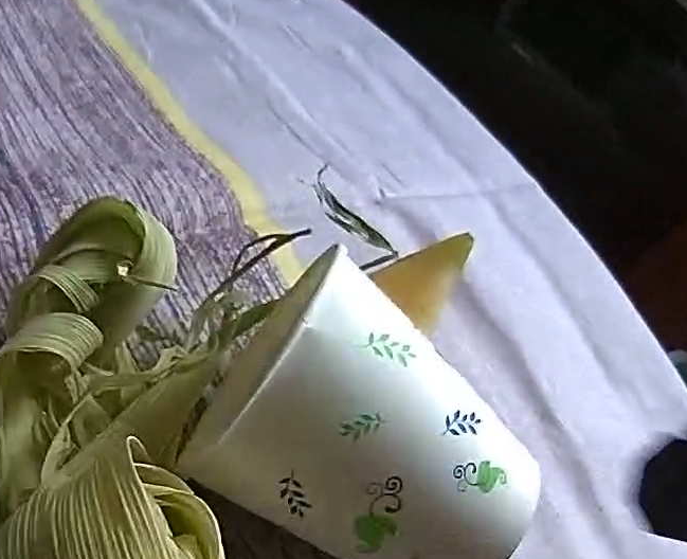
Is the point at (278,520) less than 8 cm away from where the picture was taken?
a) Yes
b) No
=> b
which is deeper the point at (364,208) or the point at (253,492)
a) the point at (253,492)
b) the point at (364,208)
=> b
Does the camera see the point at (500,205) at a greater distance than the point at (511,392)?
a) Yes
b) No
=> a
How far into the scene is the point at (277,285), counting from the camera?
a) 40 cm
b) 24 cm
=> b
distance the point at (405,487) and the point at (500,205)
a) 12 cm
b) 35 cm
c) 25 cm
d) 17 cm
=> c
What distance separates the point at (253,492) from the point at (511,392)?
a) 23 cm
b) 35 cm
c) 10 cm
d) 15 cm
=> d
